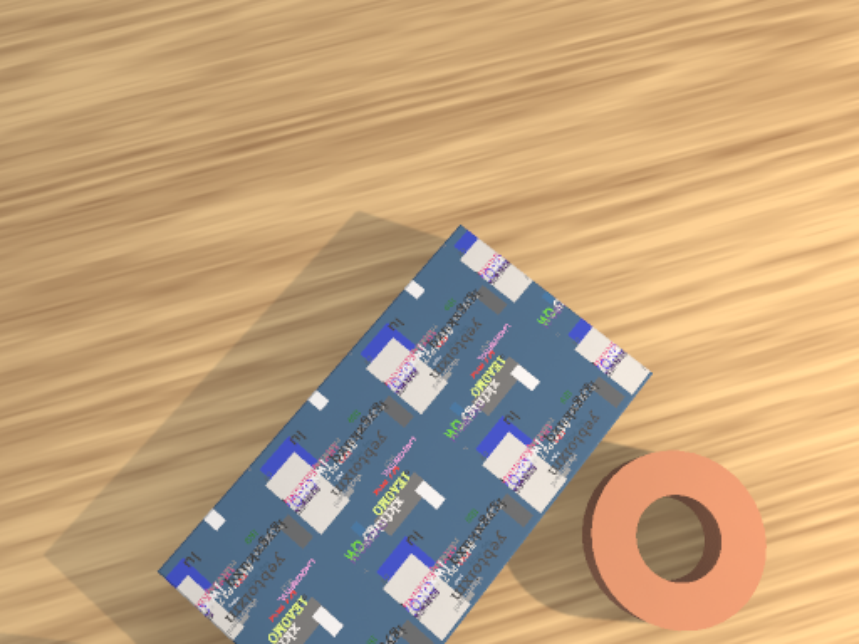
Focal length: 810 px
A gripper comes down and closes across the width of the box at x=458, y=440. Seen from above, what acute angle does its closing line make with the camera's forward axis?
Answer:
50 degrees.
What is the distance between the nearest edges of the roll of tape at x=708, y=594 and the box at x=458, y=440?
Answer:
1.2 centimeters.
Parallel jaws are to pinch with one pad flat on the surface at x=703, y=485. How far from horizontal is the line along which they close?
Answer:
90 degrees.
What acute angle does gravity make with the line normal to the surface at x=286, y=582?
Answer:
0 degrees.
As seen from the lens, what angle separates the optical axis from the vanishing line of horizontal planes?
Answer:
76 degrees.
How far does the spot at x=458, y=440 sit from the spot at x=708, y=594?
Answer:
10.7 centimeters.
